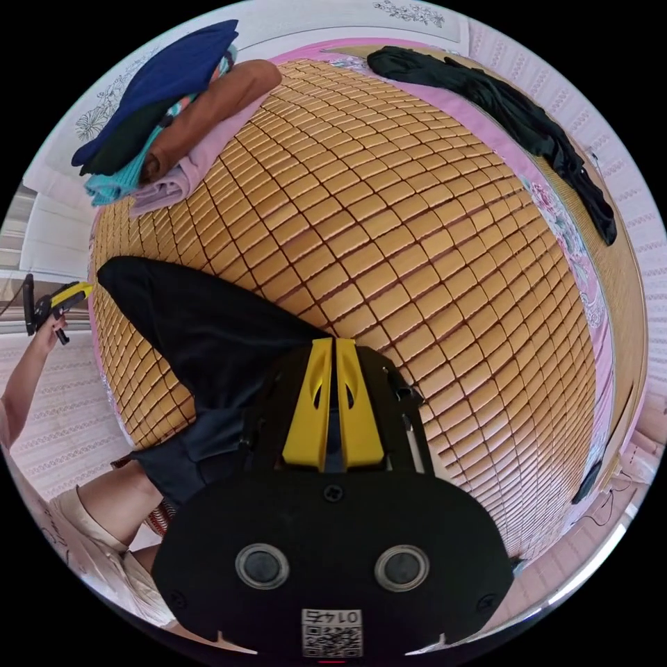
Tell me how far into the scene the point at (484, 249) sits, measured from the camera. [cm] Approximately 18.0 centimetres
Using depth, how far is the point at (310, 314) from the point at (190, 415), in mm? Approximately 232 millimetres
